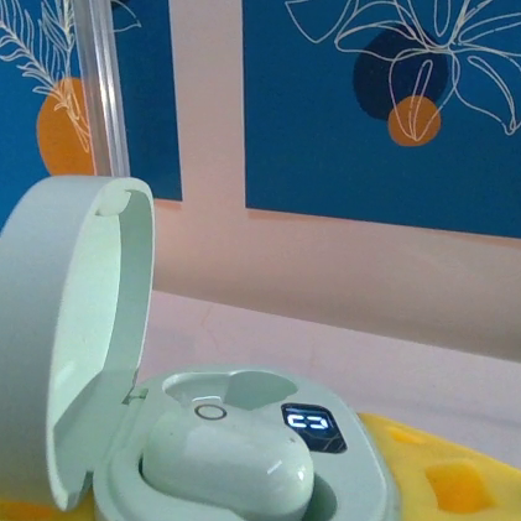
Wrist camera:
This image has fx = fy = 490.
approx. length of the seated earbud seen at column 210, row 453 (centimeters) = 2.2
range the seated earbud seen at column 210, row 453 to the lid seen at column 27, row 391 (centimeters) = 2.4
